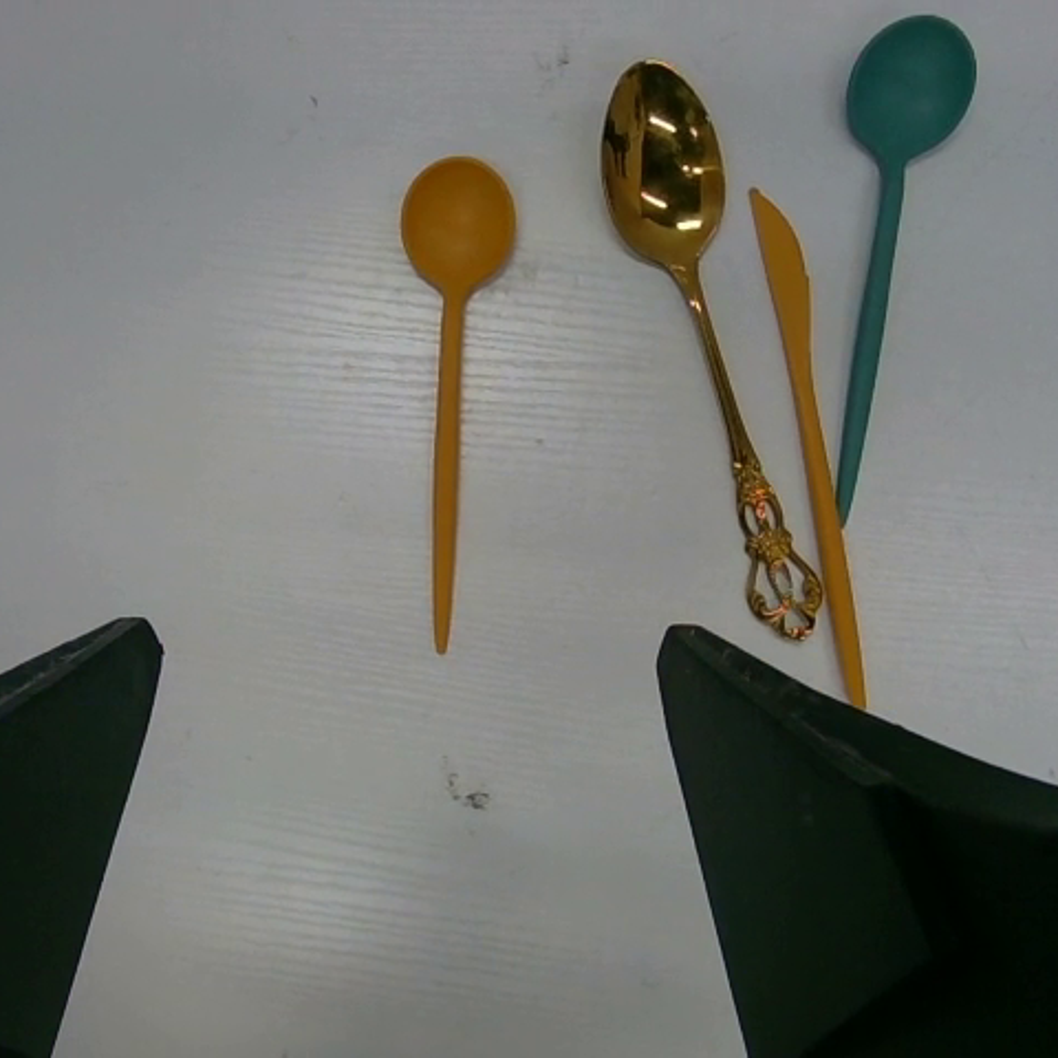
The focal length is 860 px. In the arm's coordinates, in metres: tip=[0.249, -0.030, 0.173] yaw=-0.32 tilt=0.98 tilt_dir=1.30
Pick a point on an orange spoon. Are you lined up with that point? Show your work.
Orange spoon: at (459, 214)
Where the gripper would land if lowered vertically: (455, 634)
Gap right in the image ≈ 0.001 m
Gap up in the image ≈ 0.148 m
Image right, in the arm's axes = (cos(yaw), sin(yaw)) = (cos(-0.32), sin(-0.32)) = (0.949, -0.315)
Image up, in the arm's axes = (-sin(yaw), cos(yaw)) = (0.315, 0.949)
Move = gap right · image right + gap up · image up = 0.001 · (0.949, -0.315) + 0.148 · (0.315, 0.949) = (0.048, 0.140) m
New position = tip + move = (0.249, -0.030) + (0.048, 0.140) = (0.297, 0.110) m
Distance to move = √(0.048² + 0.140²) = 0.148 m
Lined up (within 0.02 m)? 0.148 ≥ 0.02, so no
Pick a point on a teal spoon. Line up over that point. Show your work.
Teal spoon: at (915, 76)
Where the gripper would land if lowered vertically: (455, 634)
Gap right in the image ≈ 0.158 m
Gap up in the image ≈ 0.191 m
Image right, in the arm's axes = (cos(yaw), sin(yaw)) = (cos(-0.32), sin(-0.32)) = (0.949, -0.315)
Image up, in the arm's axes = (-sin(yaw), cos(yaw)) = (0.315, 0.949)
Move = gap right · image right + gap up · image up = 0.158 · (0.949, -0.315) + 0.191 · (0.315, 0.949) = (0.210, 0.131) m
New position = tip + move = (0.249, -0.030) + (0.210, 0.131) = (0.459, 0.101) m
Distance to move = √(0.210² + 0.131²) = 0.248 m
Lined up to begin with (within 0.02 m)? 0.248 ≥ 0.02, so no
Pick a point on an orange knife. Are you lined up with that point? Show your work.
Orange knife: at (787, 276)
Where the gripper would land if lowered vertically: (455, 634)
Gap right in the image ≈ 0.118 m
Gap up in the image ≈ 0.128 m
Image right, in the arm's axes = (cos(yaw), sin(yaw)) = (cos(-0.32), sin(-0.32)) = (0.949, -0.315)
Image up, in the arm's axes = (-sin(yaw), cos(yaw)) = (0.315, 0.949)
Move = gap right · image right + gap up · image up = 0.118 · (0.949, -0.315) + 0.128 · (0.315, 0.949) = (0.152, 0.084) m
New position = tip + move = (0.249, -0.030) + (0.152, 0.084) = (0.401, 0.054) m
Distance to move = √(0.152² + 0.084²) = 0.174 m
Lined up (within 0.02 m)? 0.174 ≥ 0.02, so no
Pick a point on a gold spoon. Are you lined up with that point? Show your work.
Gold spoon: at (660, 155)
Where the gripper would land if lowered vertically: (455, 634)
Gap right in the image ≈ 0.070 m
Gap up in the image ≈ 0.161 m
Image right, in the arm's axes = (cos(yaw), sin(yaw)) = (cos(-0.32), sin(-0.32)) = (0.949, -0.315)
Image up, in the arm's axes = (-sin(yaw), cos(yaw)) = (0.315, 0.949)
Move = gap right · image right + gap up · image up = 0.070 · (0.949, -0.315) + 0.161 · (0.315, 0.949) = (0.117, 0.131) m
New position = tip + move = (0.249, -0.030) + (0.117, 0.131) = (0.366, 0.101) m
Distance to move = √(0.117² + 0.131²) = 0.176 m
Lined up (within 0.02 m)? 0.176 ≥ 0.02, so no
